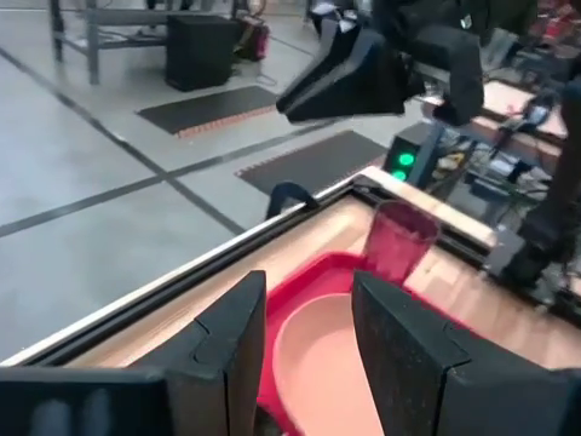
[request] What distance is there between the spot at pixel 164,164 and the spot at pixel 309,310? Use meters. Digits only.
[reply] 2.0
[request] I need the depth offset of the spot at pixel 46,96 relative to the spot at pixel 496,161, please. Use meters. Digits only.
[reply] 0.5
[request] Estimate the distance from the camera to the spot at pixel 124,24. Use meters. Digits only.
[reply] 3.0
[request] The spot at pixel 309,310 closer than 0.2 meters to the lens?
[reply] nope
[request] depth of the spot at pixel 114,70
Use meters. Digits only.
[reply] 3.3
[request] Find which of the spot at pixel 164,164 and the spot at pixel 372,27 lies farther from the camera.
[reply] spot at pixel 164,164
